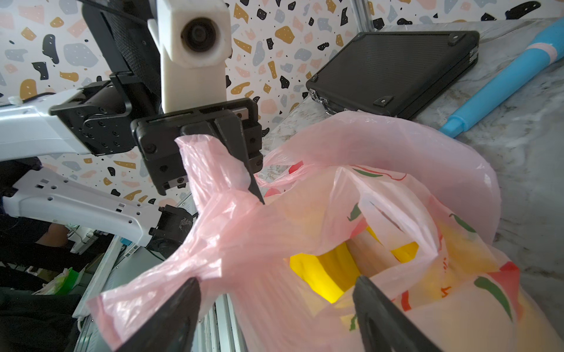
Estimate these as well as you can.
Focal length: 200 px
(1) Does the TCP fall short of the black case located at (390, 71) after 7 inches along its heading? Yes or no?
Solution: yes
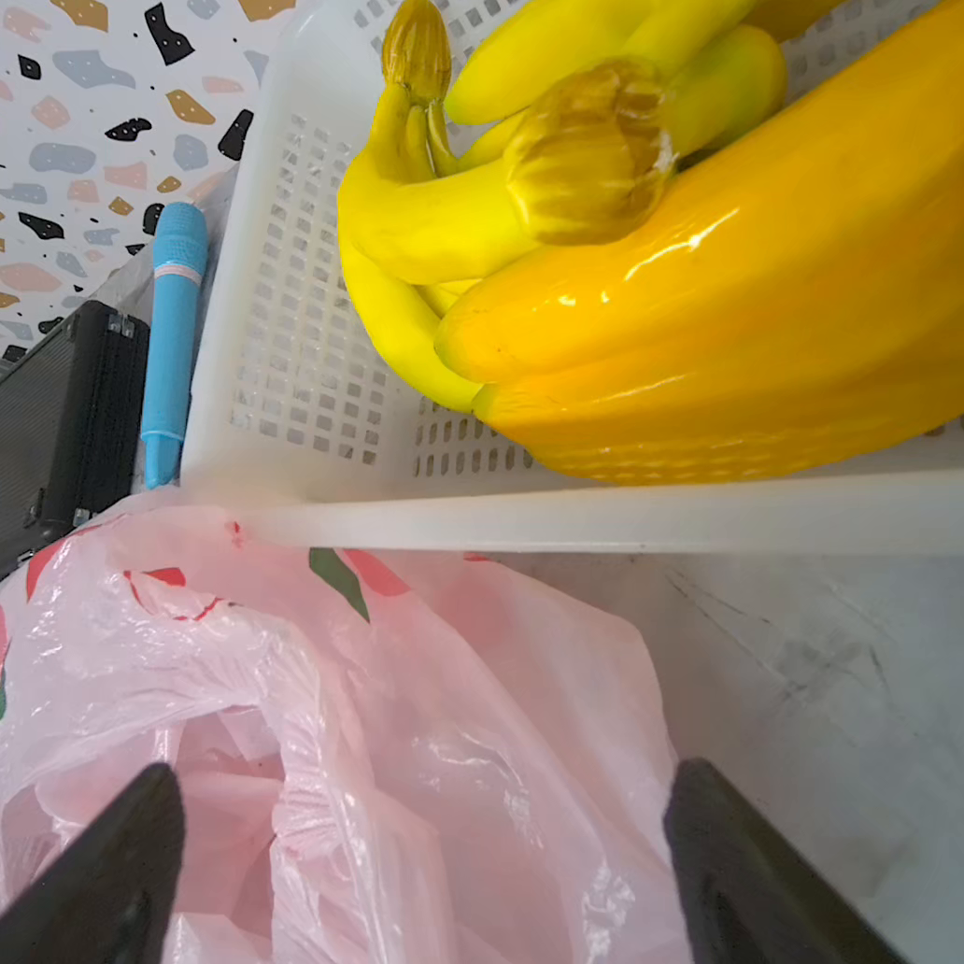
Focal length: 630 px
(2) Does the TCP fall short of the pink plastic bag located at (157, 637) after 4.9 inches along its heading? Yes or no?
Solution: no
